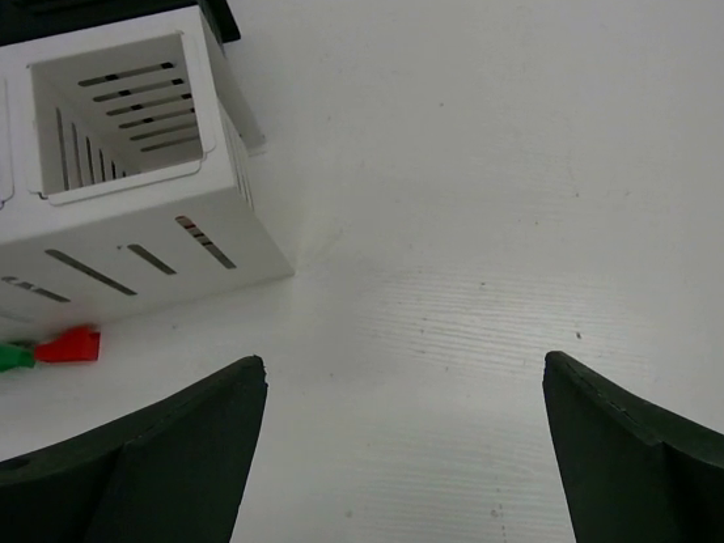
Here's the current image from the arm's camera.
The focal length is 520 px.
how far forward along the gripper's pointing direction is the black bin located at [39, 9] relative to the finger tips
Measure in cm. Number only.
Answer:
19.6
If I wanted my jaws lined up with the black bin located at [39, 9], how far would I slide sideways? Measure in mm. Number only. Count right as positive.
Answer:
-185
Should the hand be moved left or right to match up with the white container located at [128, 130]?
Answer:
left
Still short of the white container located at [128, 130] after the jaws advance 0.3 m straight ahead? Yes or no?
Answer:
no
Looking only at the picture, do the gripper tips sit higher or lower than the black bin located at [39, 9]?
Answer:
lower
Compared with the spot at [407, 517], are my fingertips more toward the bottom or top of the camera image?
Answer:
top
